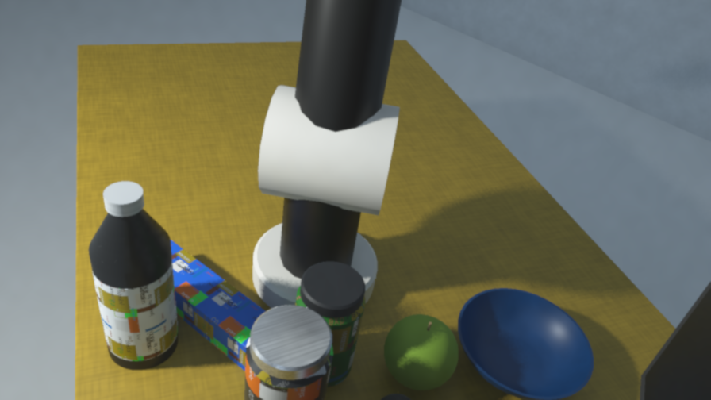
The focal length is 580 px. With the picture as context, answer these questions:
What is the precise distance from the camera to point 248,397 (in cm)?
47.9

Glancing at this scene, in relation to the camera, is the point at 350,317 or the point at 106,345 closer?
the point at 350,317

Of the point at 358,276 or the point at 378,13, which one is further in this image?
the point at 358,276

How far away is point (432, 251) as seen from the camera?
75.3 cm

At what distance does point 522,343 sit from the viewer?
64.9 centimetres

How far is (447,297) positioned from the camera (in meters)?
0.694

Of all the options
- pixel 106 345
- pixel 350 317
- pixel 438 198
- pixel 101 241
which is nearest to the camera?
pixel 101 241

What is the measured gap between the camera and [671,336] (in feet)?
1.665

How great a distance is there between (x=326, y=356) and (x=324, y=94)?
0.729 feet

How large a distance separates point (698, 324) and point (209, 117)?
0.728 meters

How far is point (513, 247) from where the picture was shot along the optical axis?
0.783 m

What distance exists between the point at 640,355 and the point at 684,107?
7.517ft

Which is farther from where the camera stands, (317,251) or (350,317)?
(317,251)

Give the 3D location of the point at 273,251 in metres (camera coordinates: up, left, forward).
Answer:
(-0.059, 0.093, 0.663)

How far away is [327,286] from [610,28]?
2580mm

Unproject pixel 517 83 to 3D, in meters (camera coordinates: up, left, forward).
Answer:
(0.548, -0.765, 2.753)

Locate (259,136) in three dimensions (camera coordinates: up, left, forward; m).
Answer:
(0.098, 0.150, 0.907)

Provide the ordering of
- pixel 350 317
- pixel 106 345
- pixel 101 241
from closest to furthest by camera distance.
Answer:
pixel 101 241 < pixel 350 317 < pixel 106 345

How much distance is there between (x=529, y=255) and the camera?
2.538 ft

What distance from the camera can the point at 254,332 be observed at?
45.5 cm

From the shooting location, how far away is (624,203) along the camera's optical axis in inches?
82.12

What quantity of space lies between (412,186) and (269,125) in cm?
37.4

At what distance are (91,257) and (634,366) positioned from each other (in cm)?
57.2
